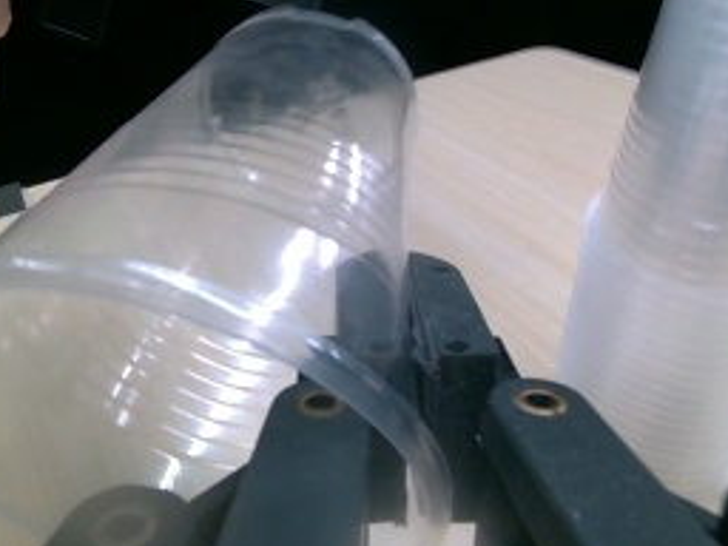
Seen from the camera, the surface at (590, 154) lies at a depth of 0.441m.
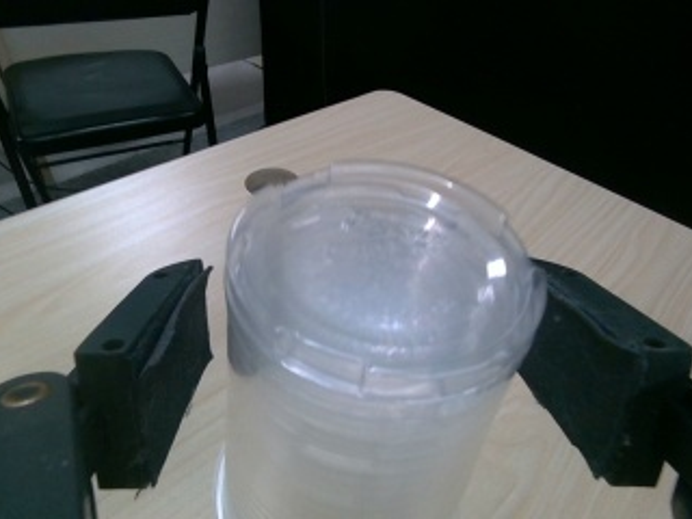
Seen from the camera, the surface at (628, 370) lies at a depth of 0.071m.
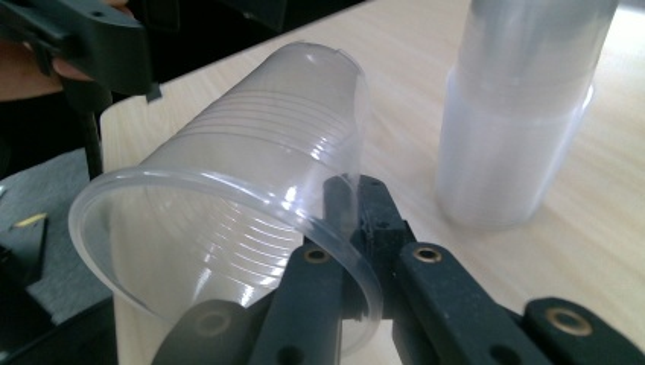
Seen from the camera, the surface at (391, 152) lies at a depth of 0.288m.
